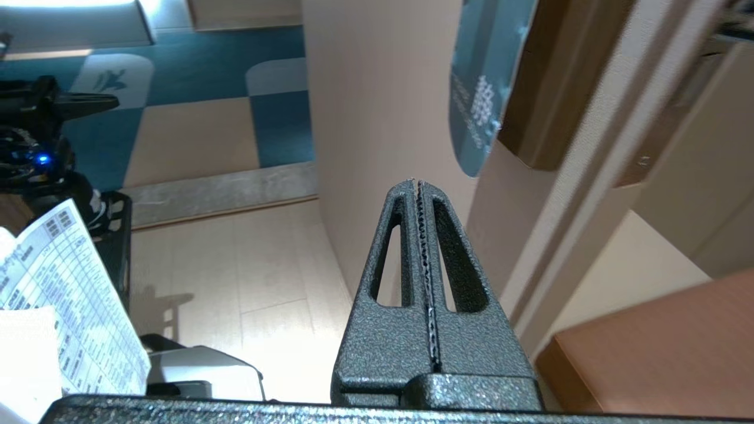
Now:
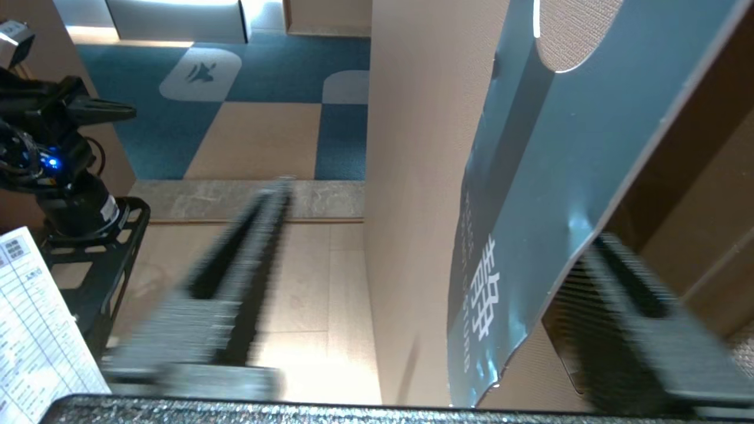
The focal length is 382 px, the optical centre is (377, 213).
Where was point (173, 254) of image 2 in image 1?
[134, 261]
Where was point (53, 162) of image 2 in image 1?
[43, 159]
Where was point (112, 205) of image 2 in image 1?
[97, 198]
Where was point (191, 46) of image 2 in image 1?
[89, 53]
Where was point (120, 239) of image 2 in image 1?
[112, 228]
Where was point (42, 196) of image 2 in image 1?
[32, 194]
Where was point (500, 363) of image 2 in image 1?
[498, 115]
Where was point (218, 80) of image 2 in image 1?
[132, 86]
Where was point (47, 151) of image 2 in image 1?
[37, 148]
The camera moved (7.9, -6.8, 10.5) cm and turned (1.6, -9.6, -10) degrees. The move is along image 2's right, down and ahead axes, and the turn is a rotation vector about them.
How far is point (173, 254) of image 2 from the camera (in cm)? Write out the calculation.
Match in image 1: (134, 261)
Lens distortion: small
Corrected for the turn = (134, 261) rotated by (-1.6, 9.6, 10) degrees = (210, 233)
Disparity in x = 210 - 173 = 37 px
Pixels from centre = 210 - 377 = -167 px
Depth = (focal length × move right - pixels from centre × move ahead) / disparity = (382 × 7.9 - (-167) × 10.5) / 37 = (3017.8 - (-1753.5)) / 37 = 4771.3 / 37 = 129.0 cm
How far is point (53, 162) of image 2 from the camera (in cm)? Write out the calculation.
Match in image 1: (43, 159)
Lens distortion: small
Corrected for the turn = (43, 159) rotated by (-1.6, 9.6, 10) degrees = (155, 130)
Disparity in x = 155 - 53 = 102 px
Pixels from centre = 155 - 377 = -222 px
Depth = (focal length × move right - pixels from centre × move ahead) / disparity = (382 × 7.9 - (-222) × 10.5) / 102 = (3017.8 - (-2331)) / 102 = 5348.8 / 102 = 52.4 cm
